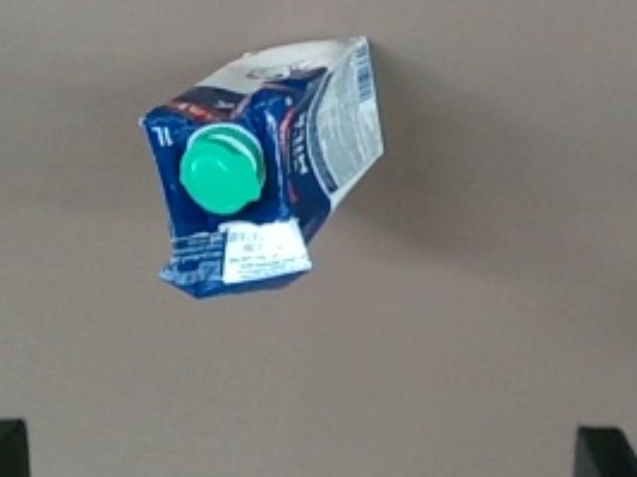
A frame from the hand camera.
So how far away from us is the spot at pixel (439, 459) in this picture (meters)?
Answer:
0.607
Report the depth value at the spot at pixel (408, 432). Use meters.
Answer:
0.605
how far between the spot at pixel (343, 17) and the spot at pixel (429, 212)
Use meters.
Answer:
0.126
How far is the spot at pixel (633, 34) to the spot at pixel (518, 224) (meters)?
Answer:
0.128
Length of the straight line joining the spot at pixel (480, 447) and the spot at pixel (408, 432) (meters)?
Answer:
0.046
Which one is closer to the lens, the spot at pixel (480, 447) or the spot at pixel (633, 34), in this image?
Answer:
spot at pixel (633, 34)
